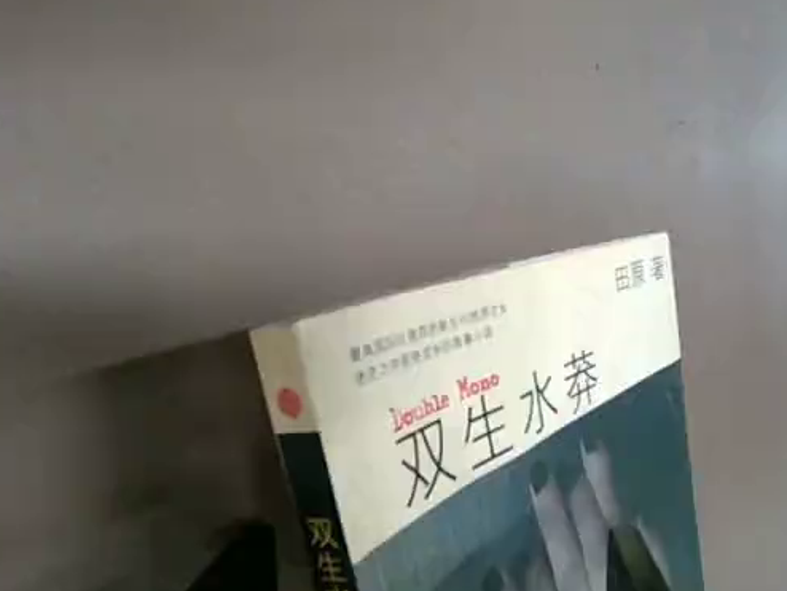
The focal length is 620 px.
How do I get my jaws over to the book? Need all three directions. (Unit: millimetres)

right: 9 millimeters, then up: 28 millimeters, then forward: 4 millimeters

